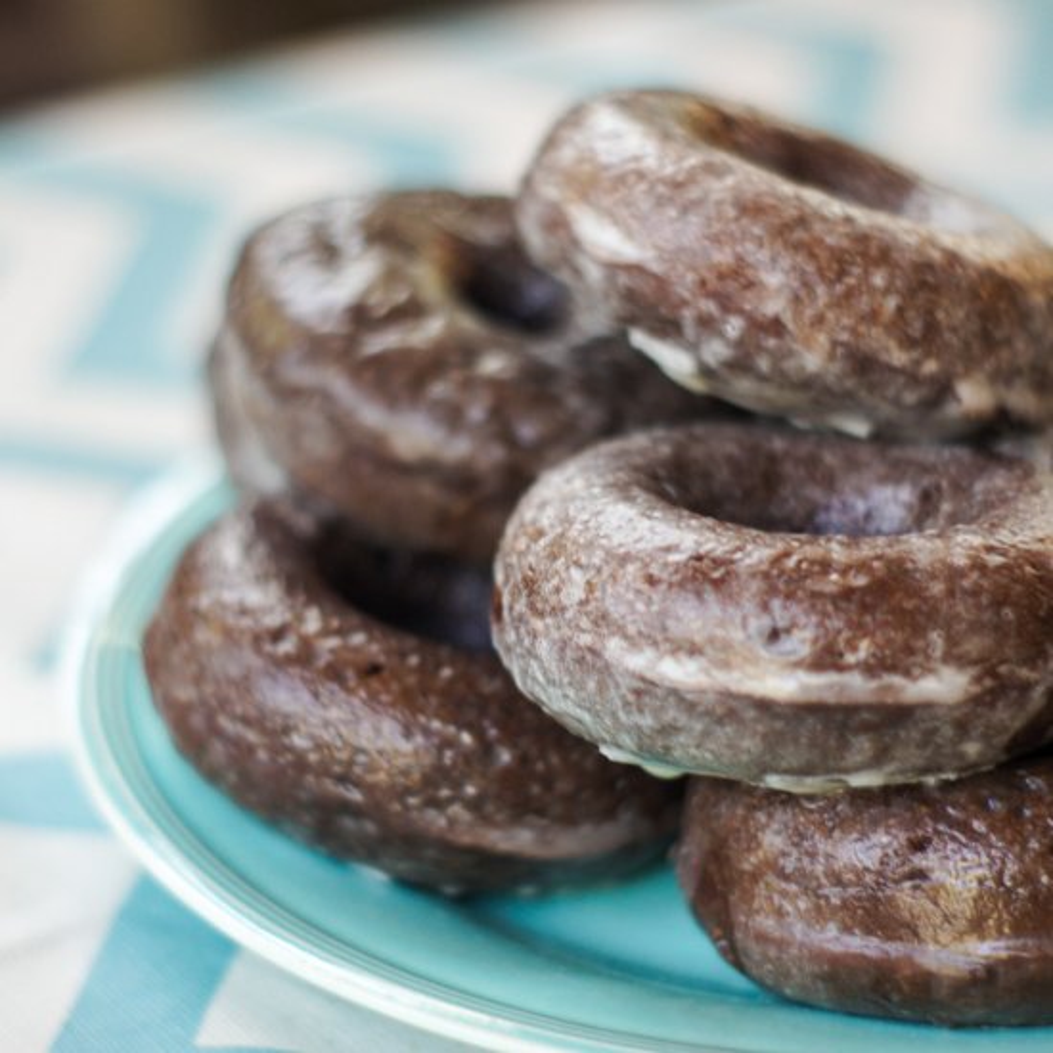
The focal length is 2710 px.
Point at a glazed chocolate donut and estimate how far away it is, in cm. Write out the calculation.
Position in the image: (383, 713)
Opposite edges: (169, 586), (636, 866)
Span in the image = √((636 − 169)² + (866 − 586)²) = 545 px
Actual span ≈ 7.6 cm
Distance from the camera = focal length × actual span ÷ span in the image = 2710 × 7.6 ÷ 545 = 37.8 cm
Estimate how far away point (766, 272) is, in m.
0.359
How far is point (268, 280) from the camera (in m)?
0.419
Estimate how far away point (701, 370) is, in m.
0.369
